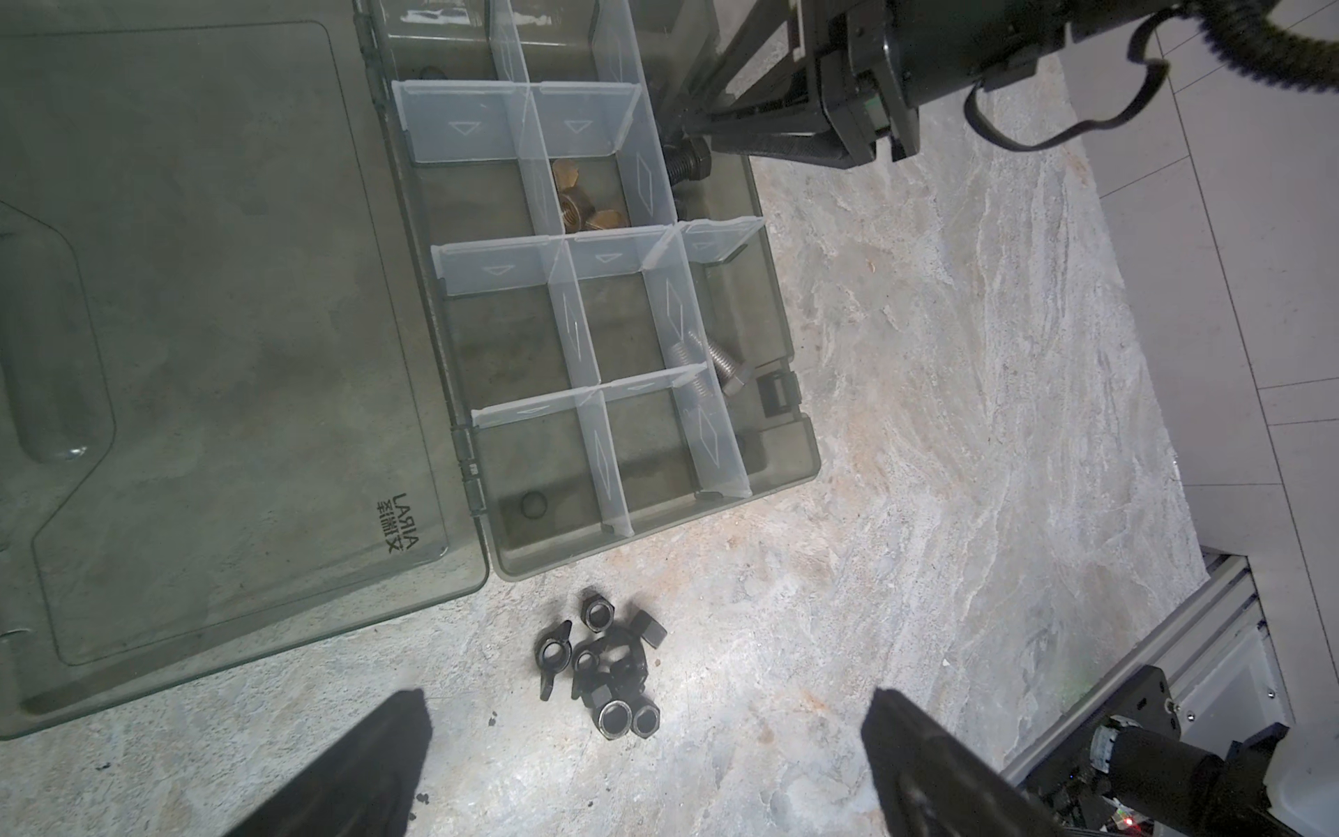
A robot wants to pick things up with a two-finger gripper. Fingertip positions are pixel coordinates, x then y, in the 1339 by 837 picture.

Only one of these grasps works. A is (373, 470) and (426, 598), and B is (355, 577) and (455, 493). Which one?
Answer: A

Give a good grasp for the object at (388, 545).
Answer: [[377, 480], [436, 585]]

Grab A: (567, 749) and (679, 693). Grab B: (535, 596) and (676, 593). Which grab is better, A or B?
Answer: A

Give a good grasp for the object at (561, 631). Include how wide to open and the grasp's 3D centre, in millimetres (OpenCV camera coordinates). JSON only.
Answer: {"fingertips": [[525, 688], [651, 667]], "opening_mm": 75, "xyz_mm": [-33, 128, 273]}

